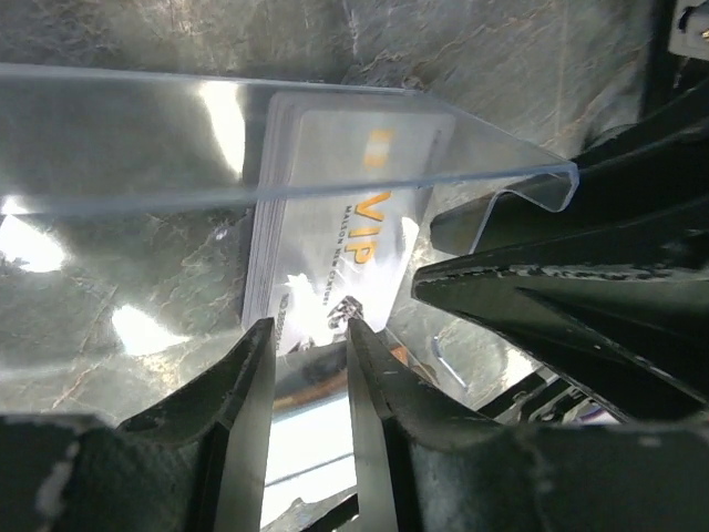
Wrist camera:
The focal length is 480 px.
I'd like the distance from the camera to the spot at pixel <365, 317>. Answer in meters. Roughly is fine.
0.18 meters.
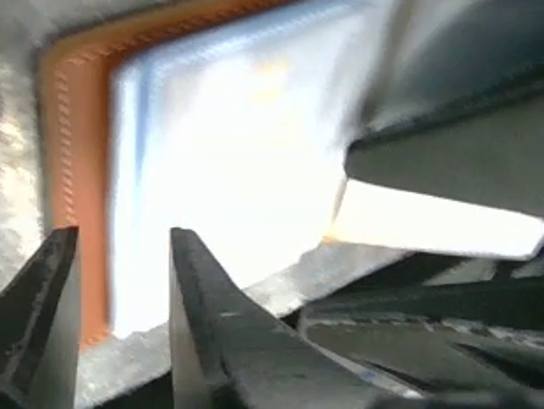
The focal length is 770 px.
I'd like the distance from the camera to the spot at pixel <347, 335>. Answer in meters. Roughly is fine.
0.18 meters.
